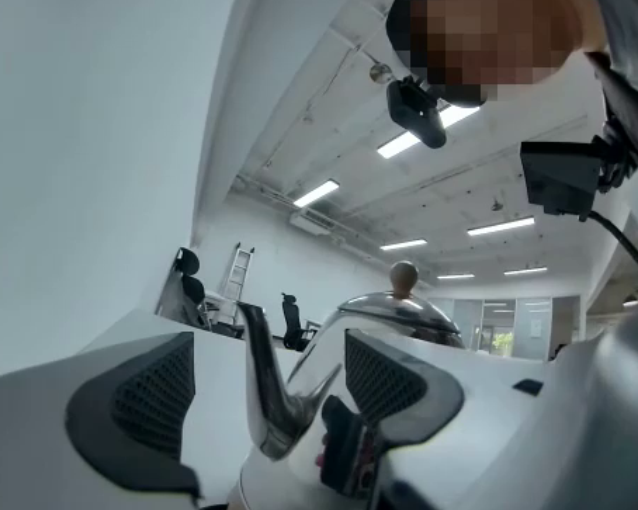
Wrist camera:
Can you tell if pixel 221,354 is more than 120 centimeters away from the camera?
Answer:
No
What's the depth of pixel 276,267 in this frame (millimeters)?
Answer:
Roughly 4906 millimeters
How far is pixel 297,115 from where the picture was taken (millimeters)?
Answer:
Roughly 2432 millimeters
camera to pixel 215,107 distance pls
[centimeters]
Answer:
Roughly 49.6 centimeters
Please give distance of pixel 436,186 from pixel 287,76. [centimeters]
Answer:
Roughly 400.5 centimeters
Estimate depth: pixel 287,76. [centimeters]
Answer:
Roughly 45.4 centimeters
